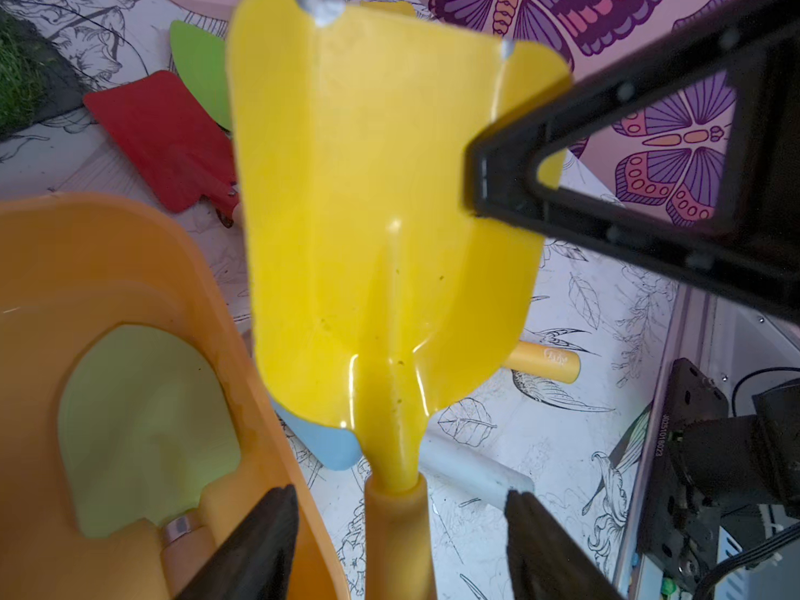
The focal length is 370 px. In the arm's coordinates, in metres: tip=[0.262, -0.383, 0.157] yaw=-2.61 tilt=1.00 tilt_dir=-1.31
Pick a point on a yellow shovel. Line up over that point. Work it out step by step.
Yellow shovel: at (383, 211)
Where the gripper would land: (310, 508)
Gap right in the image ≈ -0.018 m (measured in the arm's xy plane; from this camera angle, the point appears right of the landing spot)
Gap up in the image ≈ 0.064 m
Image right, in the arm's axes = (cos(yaw), sin(yaw)) = (cos(-2.61), sin(-2.61)) = (-0.862, -0.507)
Image up, in the arm's axes = (-sin(yaw), cos(yaw)) = (0.507, -0.862)
Move = gap right × image right + gap up × image up = -0.018 × (-0.862, -0.507) + 0.064 × (0.507, -0.862) = (0.048, -0.046) m
Goal = tip + move = (0.262, -0.383) + (0.048, -0.046) = (0.310, -0.429) m
Distance to move = √(0.048² + (-0.046)²) = 0.066 m
Lined up to begin with (within 0.02 m)? 0.066 ≥ 0.02, so no
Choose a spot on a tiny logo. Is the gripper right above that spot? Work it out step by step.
Tiny logo: at (556, 357)
Where the gripper would land: (310, 508)
Gap right in the image ≈ 0.173 m
Gap up in the image ≈ 0.097 m
Image right, in the arm's axes = (cos(yaw), sin(yaw)) = (cos(-2.61), sin(-2.61)) = (-0.862, -0.507)
Image up, in the arm's axes = (-sin(yaw), cos(yaw)) = (0.507, -0.862)
Move = gap right × image right + gap up × image up = 0.173 × (-0.862, -0.507) + 0.097 × (0.507, -0.862) = (-0.100, -0.171) m
Goal = tip + move = (0.262, -0.383) + (-0.100, -0.171) = (0.162, -0.554) m
Distance to move = √((-0.100)² + (-0.171)²) = 0.198 m
Lined up (within 0.02 m)? 0.198 ≥ 0.02, so no
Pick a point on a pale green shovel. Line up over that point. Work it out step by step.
Pale green shovel: at (142, 425)
Where the gripper would land: (310, 508)
Gap right in the image ≈ -0.092 m
Gap up in the image ≈ 0.035 m
Image right, in the arm's axes = (cos(yaw), sin(yaw)) = (cos(-2.61), sin(-2.61)) = (-0.862, -0.507)
Image up, in the arm's axes = (-sin(yaw), cos(yaw)) = (0.507, -0.862)
Move = gap right × image right + gap up × image up = -0.092 × (-0.862, -0.507) + 0.035 × (0.507, -0.862) = (0.097, 0.016) m
Goal = tip + move = (0.262, -0.383) + (0.097, 0.016) = (0.359, -0.367) m
Distance to move = √(0.097² + 0.016²) = 0.098 m
Lined up to begin with (within 0.02 m)? 0.098 ≥ 0.02, so no
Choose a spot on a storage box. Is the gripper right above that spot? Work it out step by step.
Storage box: at (12, 254)
Where the gripper would land: (310, 508)
Gap right in the image ≈ -0.155 m
Gap up in the image ≈ 0.098 m
Image right, in the arm's axes = (cos(yaw), sin(yaw)) = (cos(-2.61), sin(-2.61)) = (-0.862, -0.507)
Image up, in the arm's axes = (-sin(yaw), cos(yaw)) = (0.507, -0.862)
Move = gap right × image right + gap up × image up = -0.155 × (-0.862, -0.507) + 0.098 × (0.507, -0.862) = (0.183, -0.006) m
Goal = tip + move = (0.262, -0.383) + (0.183, -0.006) = (0.445, -0.389) m
Distance to move = √(0.183² + (-0.006)²) = 0.183 m
Lined up (within 0.02 m)? 0.183 ≥ 0.02, so no
